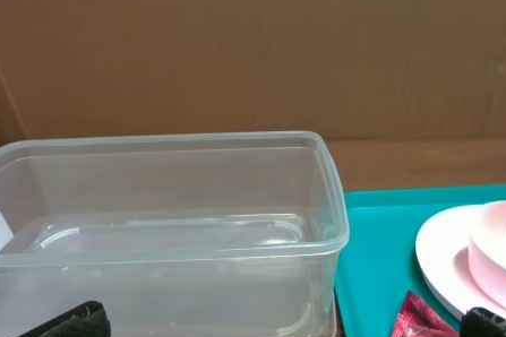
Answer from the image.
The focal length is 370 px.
Which way should the end effector shift to line up with the tub @ column 149, row 236, left or right?

left

How far away along the pointing direction is the tub @ column 149, row 236 from the gripper fingertips?

approx. 0.259 metres

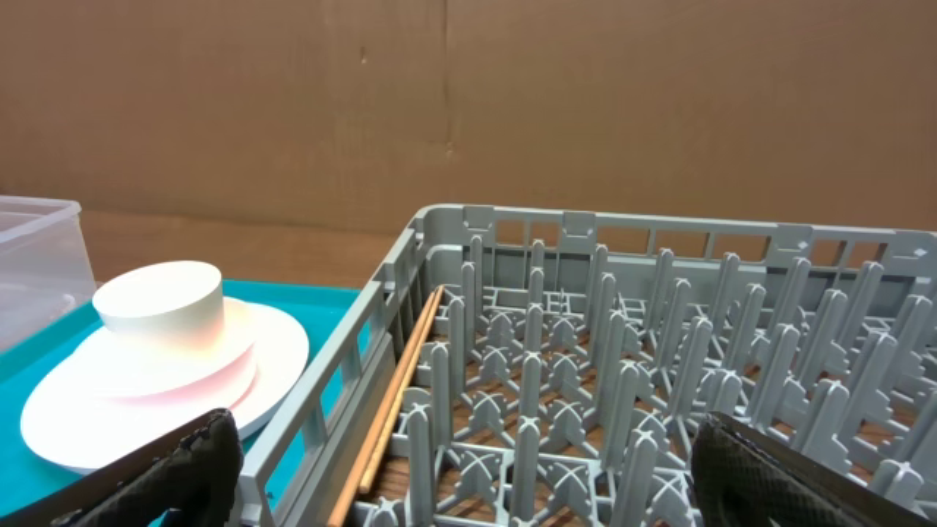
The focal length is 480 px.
Which way should the end effector shift to line up with the plate @ column 88, row 410, left or right?

left

How far away along the pointing direction is the plate @ column 88, row 410 from the gripper fingertips?

approx. 0.178 metres

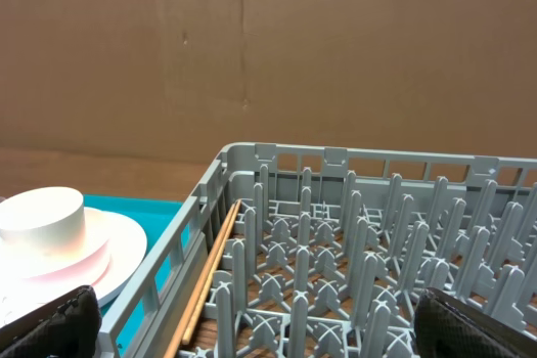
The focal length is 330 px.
Which way should the end effector shift to line up with the plate @ column 116, row 251, left or right?

left

How far away along the pointing direction is the thin wooden stick @ column 213, row 267 from the gripper fingertips?

approx. 0.202 metres

